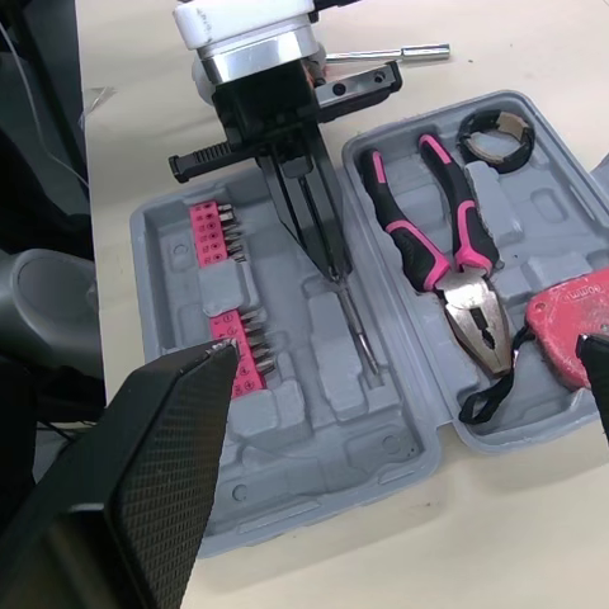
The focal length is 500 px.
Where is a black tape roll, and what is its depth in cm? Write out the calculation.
Location: (500, 121)
Edge pixels: (459, 127), (532, 151)
Span in the image = √((532 - 459)² + (151 - 127)²) = 77 px
Physical span ≈ 4.5 cm
Distance = focal length · physical span / span in the image = 500 · 4.5 / 77 = 29.2 cm
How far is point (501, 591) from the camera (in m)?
0.196
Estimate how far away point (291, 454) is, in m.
0.226
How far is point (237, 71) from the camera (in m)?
0.176
